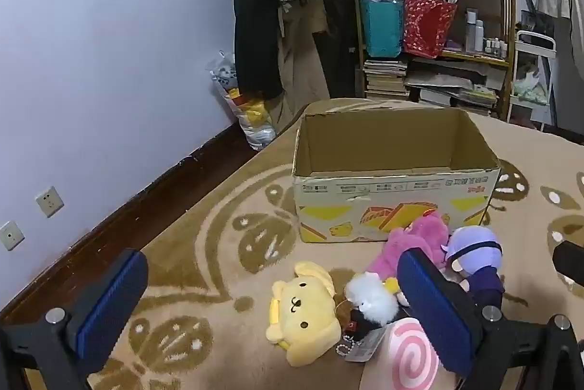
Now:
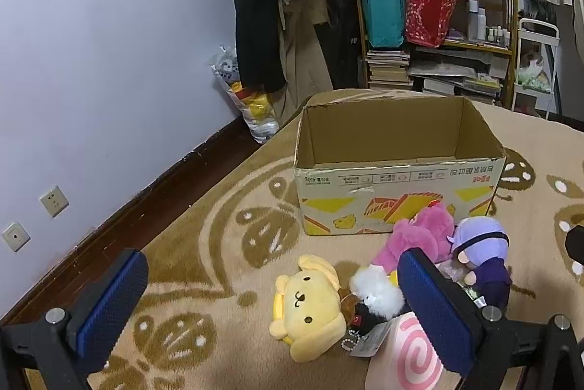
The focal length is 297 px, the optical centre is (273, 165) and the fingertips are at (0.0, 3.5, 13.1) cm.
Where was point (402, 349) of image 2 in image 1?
[397, 354]
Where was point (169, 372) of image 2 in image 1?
[165, 375]
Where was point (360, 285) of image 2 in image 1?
[356, 291]
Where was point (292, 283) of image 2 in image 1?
[288, 288]
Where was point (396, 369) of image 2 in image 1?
[390, 374]
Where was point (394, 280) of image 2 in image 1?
[390, 285]
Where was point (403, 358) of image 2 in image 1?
[397, 363]
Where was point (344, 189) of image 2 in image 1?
[341, 197]
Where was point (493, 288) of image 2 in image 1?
[486, 296]
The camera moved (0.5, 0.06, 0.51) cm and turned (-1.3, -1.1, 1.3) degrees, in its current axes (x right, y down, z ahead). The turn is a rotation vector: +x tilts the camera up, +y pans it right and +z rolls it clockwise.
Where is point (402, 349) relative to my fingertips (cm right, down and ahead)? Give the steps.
Match in image 1: (397, 354)
Lens distortion: too large to triangulate
Estimated depth ≈ 18.3 cm
Right of the camera ≈ 10.2 cm
Down from the camera ≈ 14.4 cm
From the fingertips = (right, down, depth) - fingertips = (10.2, 14.4, 18.3) - (0.0, 3.5, 13.1) = (10.2, 10.9, 5.2) cm
If I closed now, would that point be between the fingertips? no
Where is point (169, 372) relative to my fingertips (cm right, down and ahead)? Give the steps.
Match in image 1: (165, 375)
Lens distortion: too large to triangulate
Estimated depth ≈ 23.7 cm
Right of the camera ≈ -10.7 cm
Down from the camera ≈ 21.4 cm
From the fingertips = (right, down, depth) - fingertips = (-10.7, 21.4, 23.7) - (0.0, 3.5, 13.1) = (-10.7, 17.9, 10.6) cm
If I closed now, would that point be between the fingertips? no
